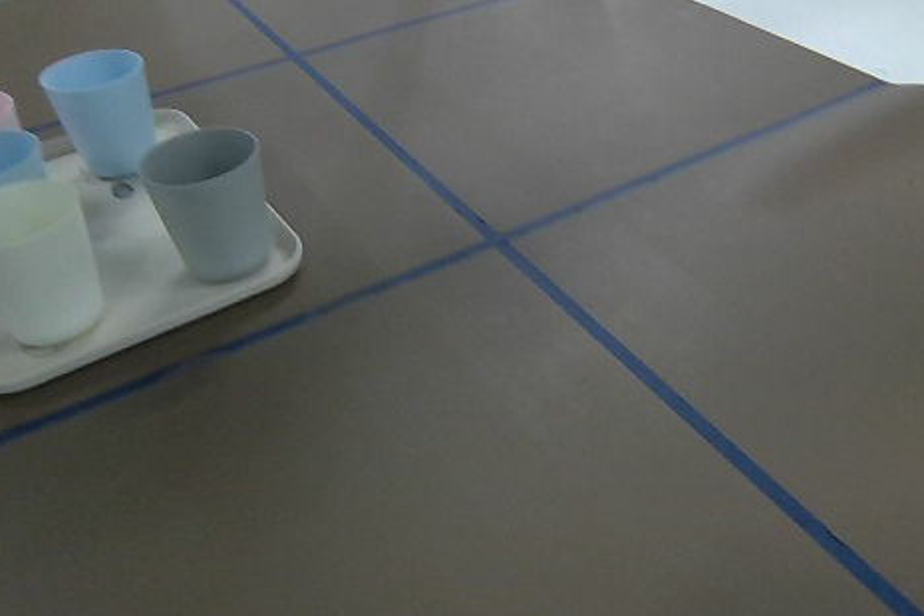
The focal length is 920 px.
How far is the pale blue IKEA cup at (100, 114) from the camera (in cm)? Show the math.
True span ≈ 6.8 cm
Edges: (68, 132), (147, 89)
Apparent span = √((147 − 68)² + (132 − 89)²) = 90 px
Depth = focal length × true span / apparent span = 920 × 6.8 / 90 = 69.5 cm
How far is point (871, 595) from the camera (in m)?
0.406
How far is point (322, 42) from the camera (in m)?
0.961
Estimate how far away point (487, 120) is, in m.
0.796
